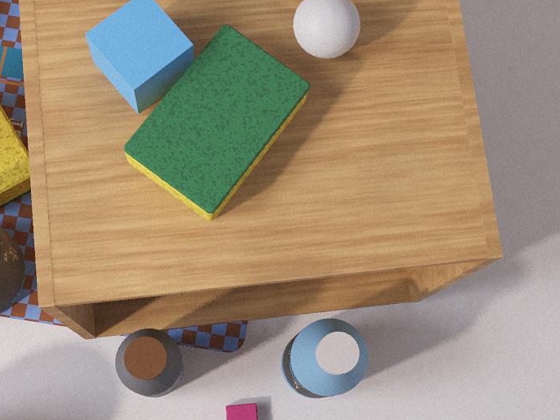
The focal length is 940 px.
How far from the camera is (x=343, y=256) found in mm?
591

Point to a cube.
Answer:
[141, 51]

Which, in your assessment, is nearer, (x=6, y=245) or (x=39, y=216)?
(x=39, y=216)

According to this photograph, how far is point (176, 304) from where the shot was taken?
2.635 ft

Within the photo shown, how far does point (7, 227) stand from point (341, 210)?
0.35 m

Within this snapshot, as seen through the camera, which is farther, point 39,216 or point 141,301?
point 141,301

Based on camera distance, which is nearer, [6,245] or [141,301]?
[6,245]

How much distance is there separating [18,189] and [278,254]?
1.007 feet

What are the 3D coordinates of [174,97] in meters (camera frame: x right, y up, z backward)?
(-0.064, 0.069, -0.574)

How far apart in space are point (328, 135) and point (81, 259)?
174 mm

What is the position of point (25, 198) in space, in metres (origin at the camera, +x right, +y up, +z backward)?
(-0.221, 0.010, -0.821)

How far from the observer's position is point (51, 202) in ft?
1.91

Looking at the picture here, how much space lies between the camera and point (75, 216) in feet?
1.91

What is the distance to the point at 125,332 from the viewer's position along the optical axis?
0.79 metres

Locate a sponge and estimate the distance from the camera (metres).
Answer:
(217, 122), 0.573 metres

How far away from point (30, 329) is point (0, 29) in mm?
274

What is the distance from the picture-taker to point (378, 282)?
0.82 metres

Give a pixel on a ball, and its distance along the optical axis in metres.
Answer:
(326, 24), 0.579 metres

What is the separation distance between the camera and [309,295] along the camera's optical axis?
0.81 m

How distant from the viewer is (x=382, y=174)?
0.60 m
